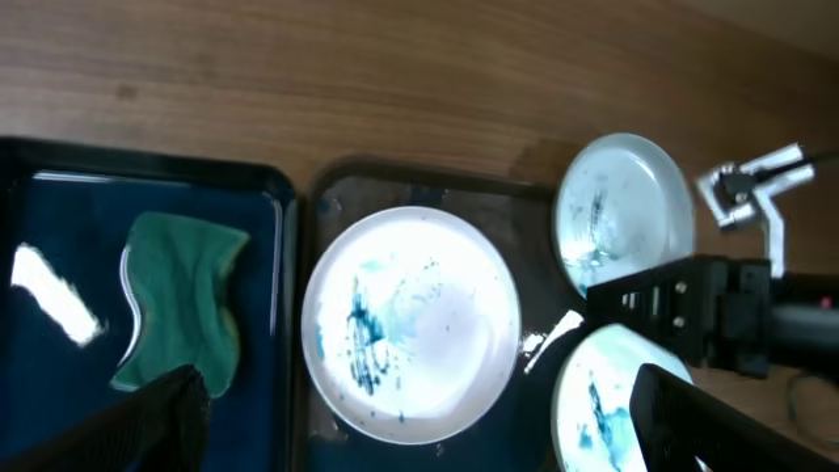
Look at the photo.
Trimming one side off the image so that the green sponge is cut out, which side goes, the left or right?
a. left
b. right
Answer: a
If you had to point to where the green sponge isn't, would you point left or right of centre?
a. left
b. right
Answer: b
